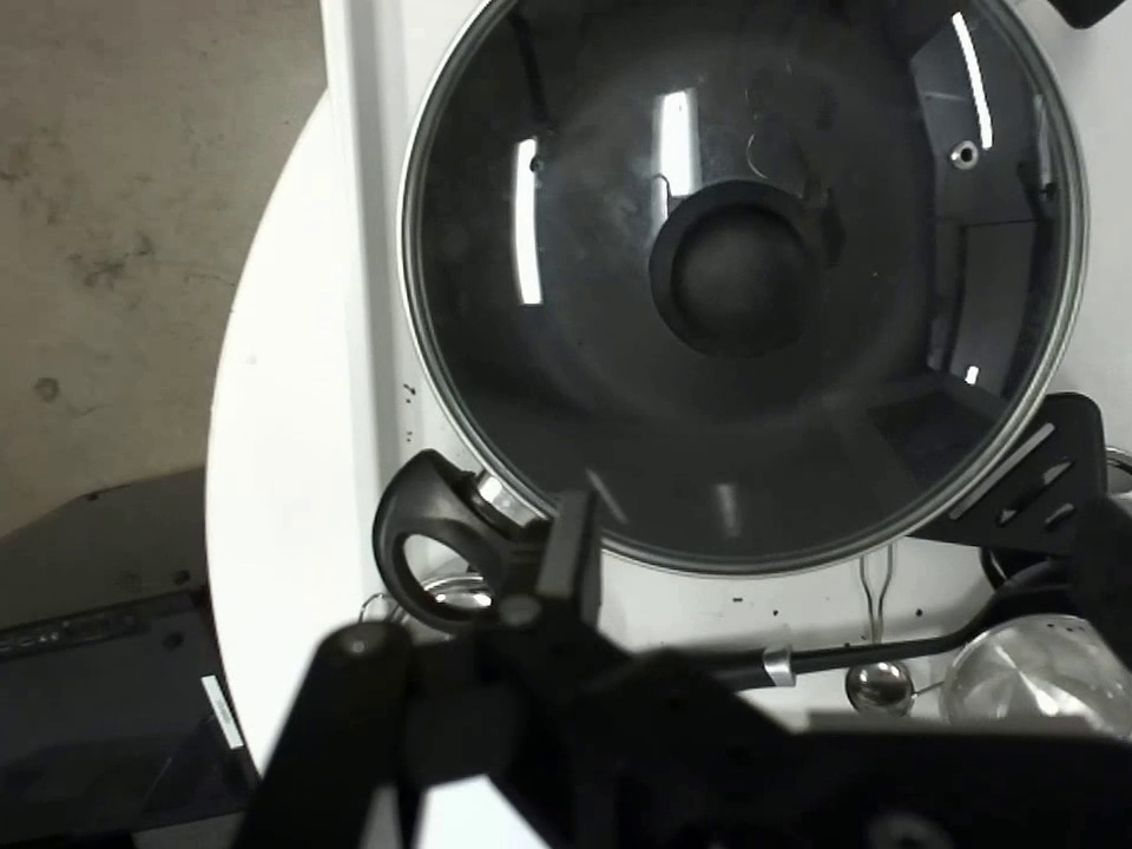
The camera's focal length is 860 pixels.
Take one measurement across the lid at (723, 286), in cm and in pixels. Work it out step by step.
Actual span ≈ 24.4 cm
Endpoints: (408, 286), (1077, 286)
Apparent span = 1077 − 408 = 669 px
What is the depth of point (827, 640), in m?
0.454
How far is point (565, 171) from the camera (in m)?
0.379
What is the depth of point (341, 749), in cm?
9.0
